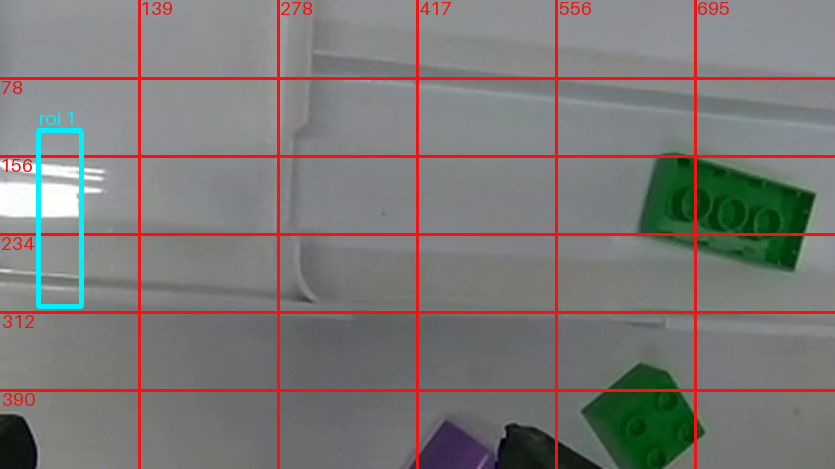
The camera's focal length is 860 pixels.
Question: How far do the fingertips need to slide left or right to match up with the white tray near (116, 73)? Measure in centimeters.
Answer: left: 5.4

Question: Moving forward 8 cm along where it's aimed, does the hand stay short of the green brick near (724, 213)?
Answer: Yep

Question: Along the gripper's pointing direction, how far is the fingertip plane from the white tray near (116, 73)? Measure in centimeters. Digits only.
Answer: 17.0

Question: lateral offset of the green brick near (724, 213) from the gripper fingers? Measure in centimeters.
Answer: right: 16.9

